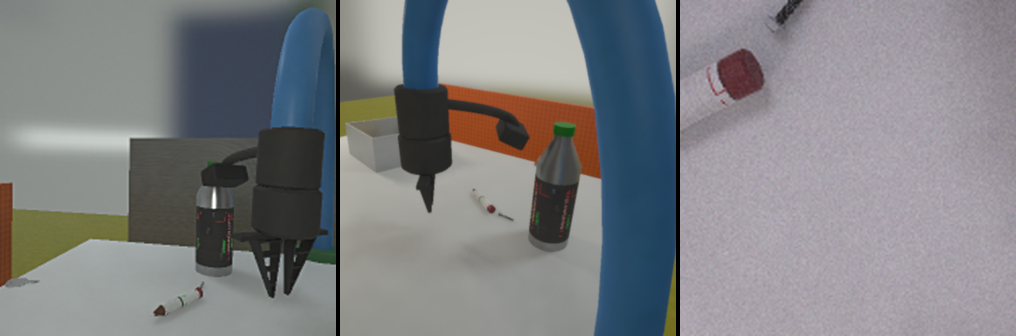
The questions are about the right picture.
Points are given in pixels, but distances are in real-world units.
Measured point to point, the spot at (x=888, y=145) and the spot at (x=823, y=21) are 0.04m apart.
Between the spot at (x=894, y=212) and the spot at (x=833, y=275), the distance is 0.03m.
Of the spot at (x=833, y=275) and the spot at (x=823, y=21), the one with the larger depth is the spot at (x=833, y=275).
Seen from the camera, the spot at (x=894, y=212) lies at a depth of 0.16m.
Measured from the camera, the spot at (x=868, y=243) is 0.17m away.
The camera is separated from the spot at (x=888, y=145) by 0.16m.
